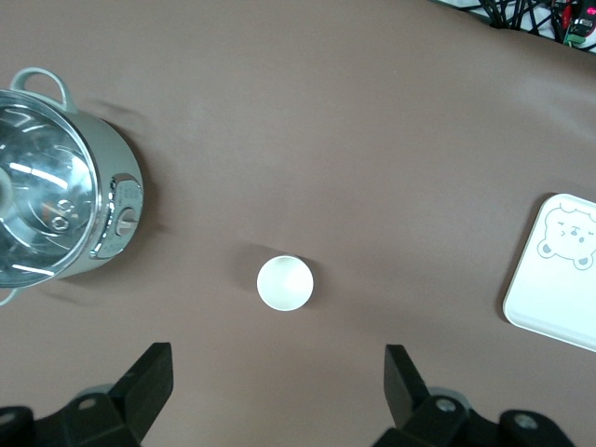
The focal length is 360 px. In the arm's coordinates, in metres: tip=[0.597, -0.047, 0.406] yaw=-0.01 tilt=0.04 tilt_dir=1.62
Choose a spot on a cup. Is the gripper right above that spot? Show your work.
Cup: at (284, 279)
Spot straight below the gripper: (294, 261)
Gap right in the picture ~ -0.014 m
Gap up in the picture ~ -0.025 m
Picture right, in the arm's axes = (cos(yaw), sin(yaw)) = (cos(-0.01), sin(-0.01)) = (1.000, -0.010)
Picture up, in the arm's axes = (-sin(yaw), cos(yaw)) = (0.010, 1.000)
Move = gap right * picture right + gap up * picture up = -0.014 * (1.000, -0.010) + (-0.025) * (0.010, 1.000) = (-0.014, -0.025) m
Goal = tip + move = (0.597, -0.047) + (-0.014, -0.025) = (0.583, -0.072) m
Length of the move = sqrt((-0.014)**2 + (-0.025)**2) = 0.029 m
Lined up (within 0.02 m)? 0.029 >= 0.02, so no
